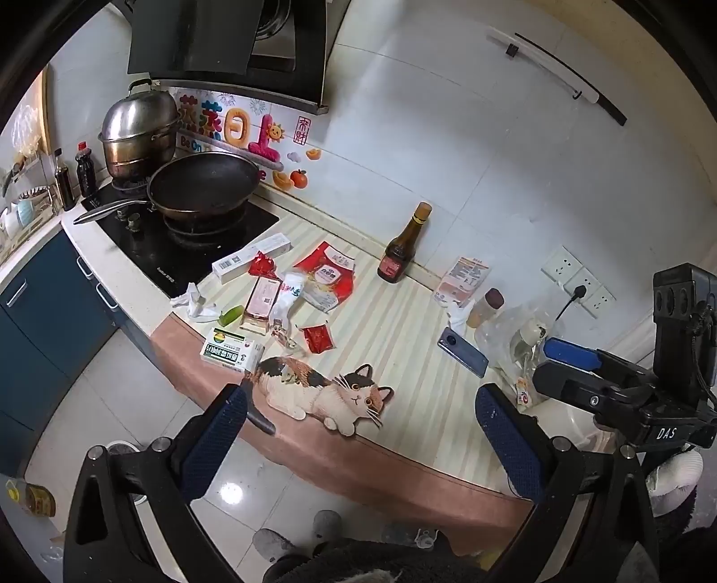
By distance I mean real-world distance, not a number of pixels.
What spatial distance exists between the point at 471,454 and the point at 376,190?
0.685 metres

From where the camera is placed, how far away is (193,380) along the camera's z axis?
1.448 ft

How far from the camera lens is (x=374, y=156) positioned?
2.000 feet

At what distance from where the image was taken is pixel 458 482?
0.464m

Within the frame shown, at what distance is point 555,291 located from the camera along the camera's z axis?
2.007 feet

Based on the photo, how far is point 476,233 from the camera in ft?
2.077

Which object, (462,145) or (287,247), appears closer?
(462,145)

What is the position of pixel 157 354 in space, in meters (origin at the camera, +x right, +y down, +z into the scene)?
(-0.437, 0.110, 0.468)

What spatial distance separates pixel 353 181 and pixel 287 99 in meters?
0.284

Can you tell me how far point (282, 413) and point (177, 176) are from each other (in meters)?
0.673

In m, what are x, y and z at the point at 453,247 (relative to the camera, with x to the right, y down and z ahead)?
(0.247, -0.147, 0.687)

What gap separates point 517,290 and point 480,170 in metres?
0.348

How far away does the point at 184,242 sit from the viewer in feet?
1.930

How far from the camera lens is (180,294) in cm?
51.7

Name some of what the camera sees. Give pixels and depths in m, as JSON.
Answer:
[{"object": "sauce bottle", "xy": [403, 245], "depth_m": 0.678}, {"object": "bench", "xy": [403, 314], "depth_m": 0.700}]

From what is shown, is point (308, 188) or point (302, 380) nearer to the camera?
point (302, 380)

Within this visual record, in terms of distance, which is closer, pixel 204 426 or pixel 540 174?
pixel 204 426

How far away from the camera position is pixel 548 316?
1.875 ft
